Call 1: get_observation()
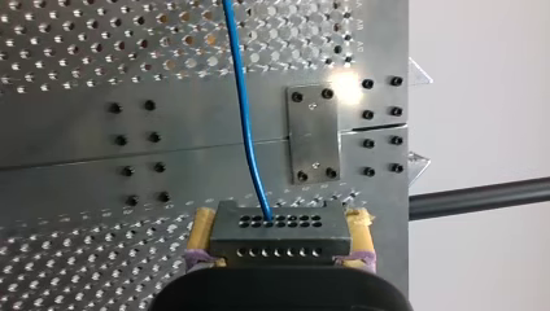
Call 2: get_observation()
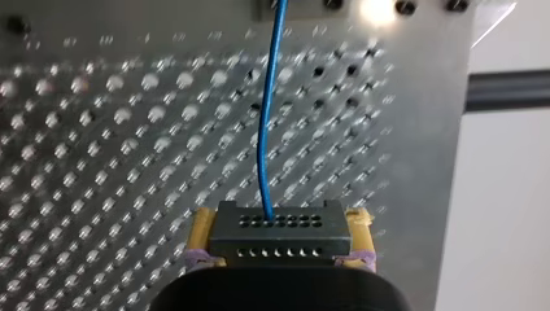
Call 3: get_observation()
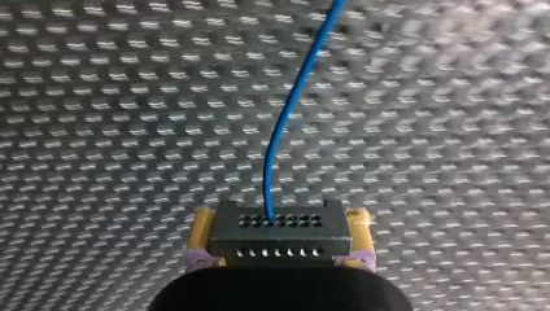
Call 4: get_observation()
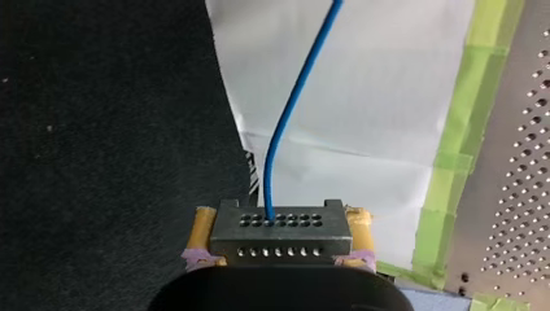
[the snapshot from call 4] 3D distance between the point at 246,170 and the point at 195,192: 12.7 centimetres
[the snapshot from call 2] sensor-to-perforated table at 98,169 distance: 24.6 centimetres
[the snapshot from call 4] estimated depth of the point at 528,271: 50.8 centimetres
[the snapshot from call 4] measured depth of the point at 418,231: 54.1 centimetres
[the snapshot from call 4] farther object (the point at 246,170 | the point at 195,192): the point at 246,170
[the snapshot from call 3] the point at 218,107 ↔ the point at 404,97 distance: 11.8 centimetres
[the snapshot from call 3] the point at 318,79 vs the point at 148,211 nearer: the point at 318,79
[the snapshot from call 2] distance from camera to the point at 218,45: 22.3 centimetres
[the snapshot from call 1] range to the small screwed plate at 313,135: 39.2 centimetres
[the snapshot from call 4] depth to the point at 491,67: 39.6 centimetres
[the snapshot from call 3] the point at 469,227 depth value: 28.8 centimetres
